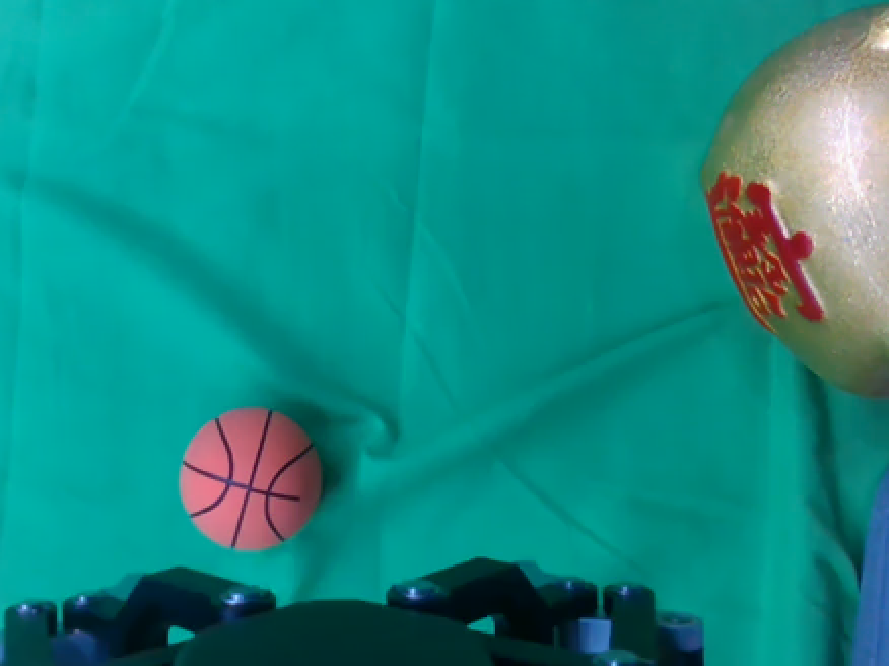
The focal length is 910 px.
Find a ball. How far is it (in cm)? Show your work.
Pixel: (252, 468)
Edges: (251, 409), (251, 551)
Size in pixels = 551 - 409 = 142 px
Actual size ≈ 5.7 cm
Distance from the camera = focal length × actual size / size in pixels = 910 × 5.7 / 142 = 36.5 cm
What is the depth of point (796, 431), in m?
0.42
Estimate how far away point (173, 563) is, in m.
0.41
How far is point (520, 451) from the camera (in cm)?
41.7
